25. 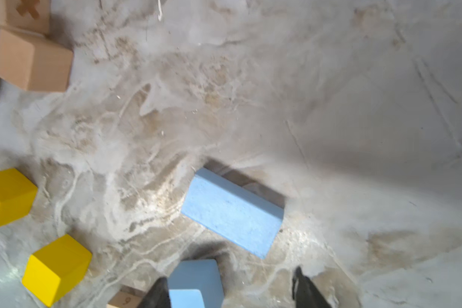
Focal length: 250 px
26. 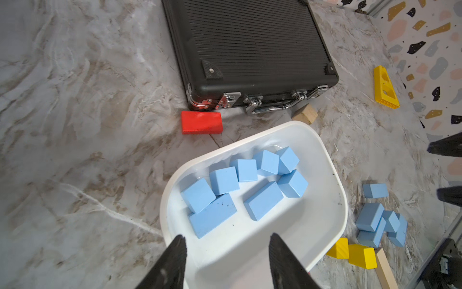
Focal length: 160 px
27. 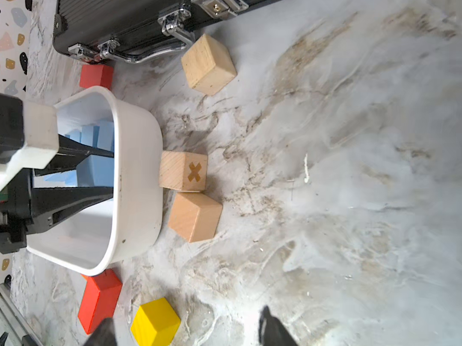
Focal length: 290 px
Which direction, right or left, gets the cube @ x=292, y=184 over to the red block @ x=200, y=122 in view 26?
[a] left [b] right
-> [a]
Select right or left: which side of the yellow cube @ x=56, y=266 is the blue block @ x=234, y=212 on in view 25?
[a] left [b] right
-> [b]
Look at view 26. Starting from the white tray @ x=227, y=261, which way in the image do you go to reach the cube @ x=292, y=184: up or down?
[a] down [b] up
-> [b]
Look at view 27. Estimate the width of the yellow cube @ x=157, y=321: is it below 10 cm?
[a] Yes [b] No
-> [a]
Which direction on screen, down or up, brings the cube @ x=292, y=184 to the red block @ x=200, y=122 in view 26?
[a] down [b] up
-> [b]
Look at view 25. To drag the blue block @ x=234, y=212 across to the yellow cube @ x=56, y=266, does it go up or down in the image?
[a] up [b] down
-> [b]
